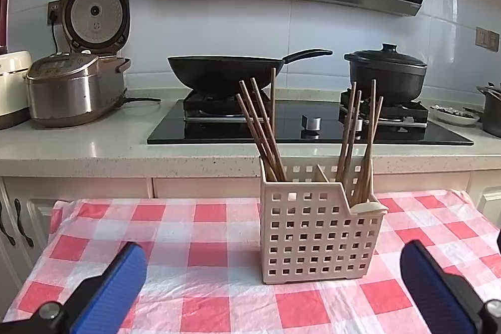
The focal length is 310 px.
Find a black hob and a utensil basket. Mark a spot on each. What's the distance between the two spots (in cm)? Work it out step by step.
Black hob: pixel (173, 130), depth ≈ 64.9 cm
Utensil basket: pixel (312, 239), depth ≈ 35.0 cm
Offset across the image ≈ 30.6 cm
Depth offset = 64.9 − 35.0 = 29.9 cm
Distance = √(offset across the image² + depth offset²) = √(30.6² + 29.9²) = 42.8 cm
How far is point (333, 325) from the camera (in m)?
0.309
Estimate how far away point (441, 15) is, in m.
1.090
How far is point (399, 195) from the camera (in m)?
0.620
